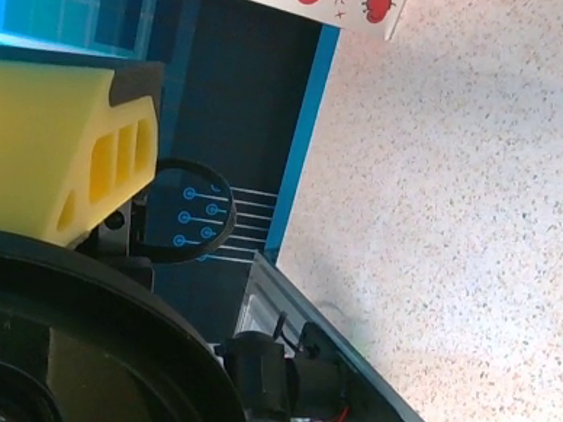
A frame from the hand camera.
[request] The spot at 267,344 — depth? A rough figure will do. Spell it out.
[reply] fifty-six centimetres
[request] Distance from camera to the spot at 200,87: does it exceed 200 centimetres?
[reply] no
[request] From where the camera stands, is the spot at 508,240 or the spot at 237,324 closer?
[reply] the spot at 508,240
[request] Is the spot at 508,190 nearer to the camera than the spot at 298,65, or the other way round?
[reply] the spot at 508,190
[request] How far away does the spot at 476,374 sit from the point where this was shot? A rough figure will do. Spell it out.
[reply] forty-five centimetres
